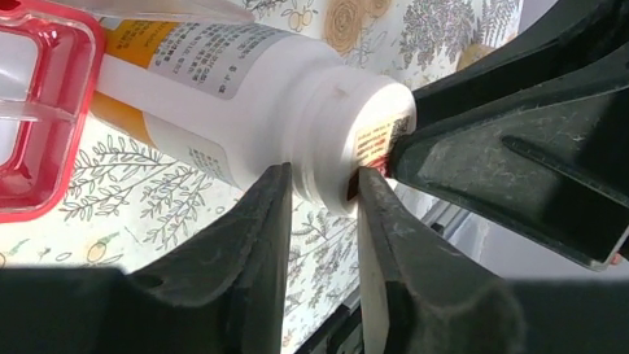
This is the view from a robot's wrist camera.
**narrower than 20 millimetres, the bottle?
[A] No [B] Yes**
A

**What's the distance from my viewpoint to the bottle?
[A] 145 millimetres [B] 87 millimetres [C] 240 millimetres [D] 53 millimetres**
A

